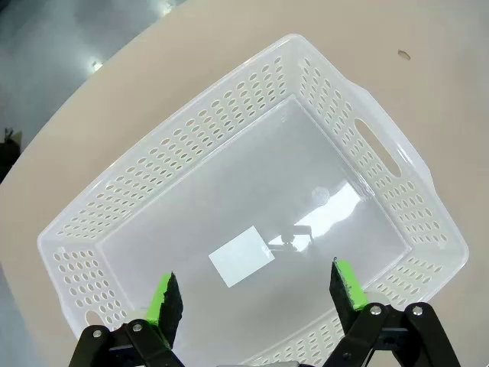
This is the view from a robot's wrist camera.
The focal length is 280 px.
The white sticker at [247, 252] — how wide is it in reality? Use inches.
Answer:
It measures about 1.4 inches.
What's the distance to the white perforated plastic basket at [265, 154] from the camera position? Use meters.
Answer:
0.251 meters or so.
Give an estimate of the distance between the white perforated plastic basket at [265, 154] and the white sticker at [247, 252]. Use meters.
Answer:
Looks like 0.090 meters.
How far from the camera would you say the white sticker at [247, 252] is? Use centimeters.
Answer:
Close to 24.1 centimeters.
